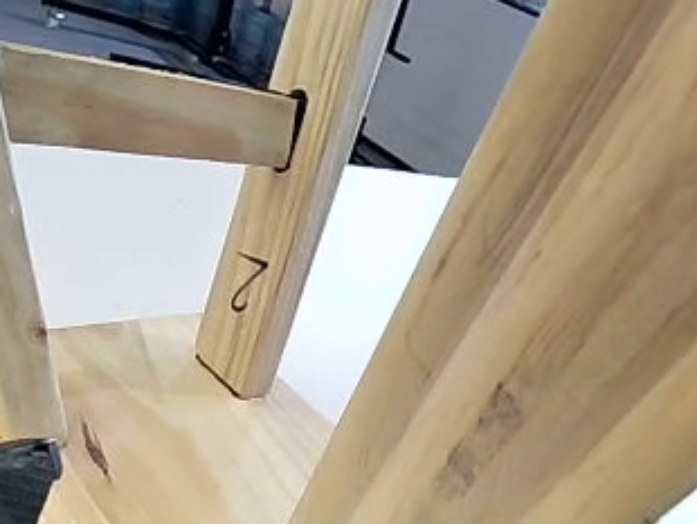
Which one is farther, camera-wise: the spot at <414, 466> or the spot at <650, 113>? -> spot at <414, 466>
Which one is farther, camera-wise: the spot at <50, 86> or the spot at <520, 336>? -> spot at <50, 86>
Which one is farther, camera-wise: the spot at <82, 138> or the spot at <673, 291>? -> spot at <82, 138>
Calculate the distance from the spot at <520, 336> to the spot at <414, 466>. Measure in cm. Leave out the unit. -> 3.0
